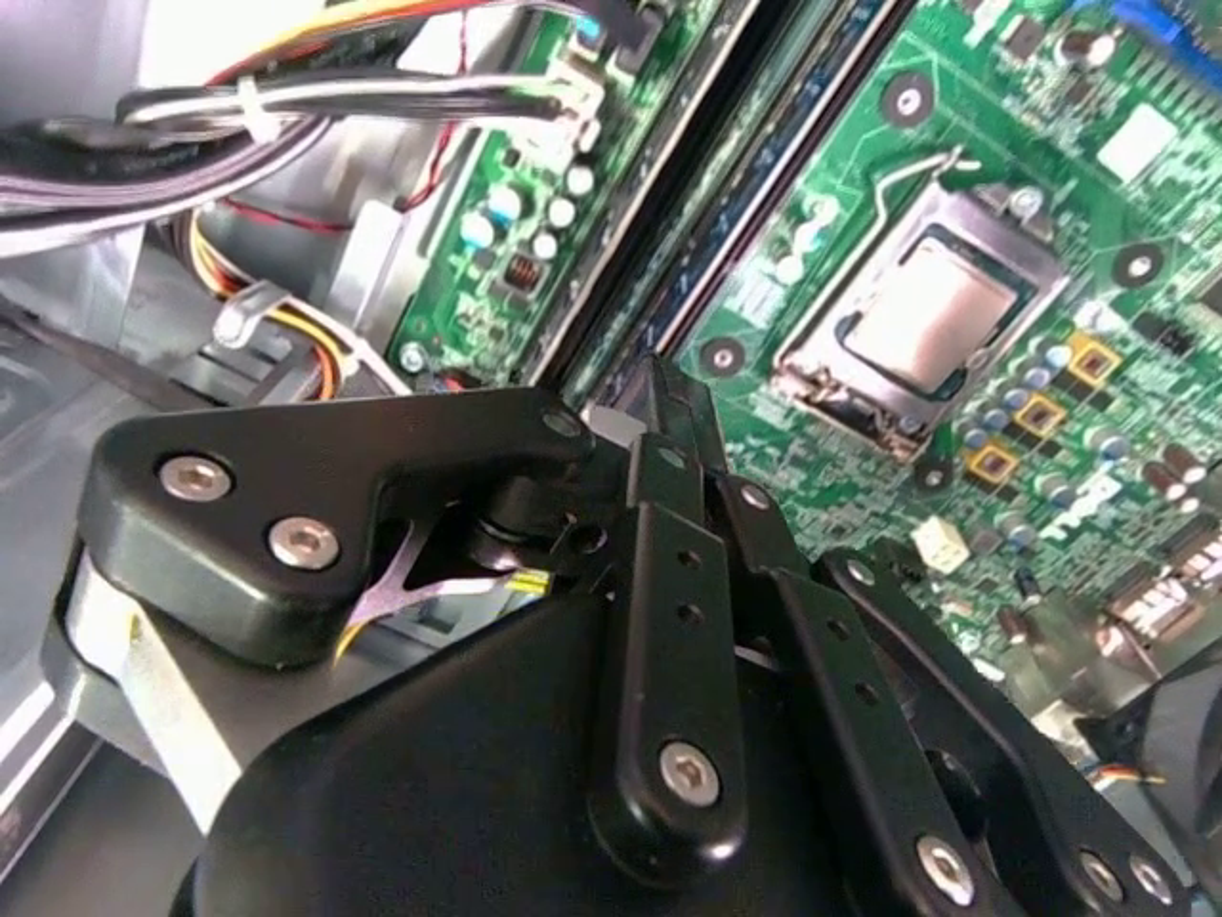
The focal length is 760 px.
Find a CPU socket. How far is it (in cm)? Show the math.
Position in the image: (902, 339)
Opposite edges: (830, 421), (1007, 216)
Size in the image = √((1007 − 830)² + (421 − 216)²) = 271 px
True size ≈ 6.7 cm
Distance from the camera = focal length × true size ÷ size in the image = 760 × 6.7 ÷ 271 = 18.8 cm
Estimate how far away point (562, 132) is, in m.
0.16
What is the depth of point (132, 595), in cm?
7.2
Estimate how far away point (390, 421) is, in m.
0.10
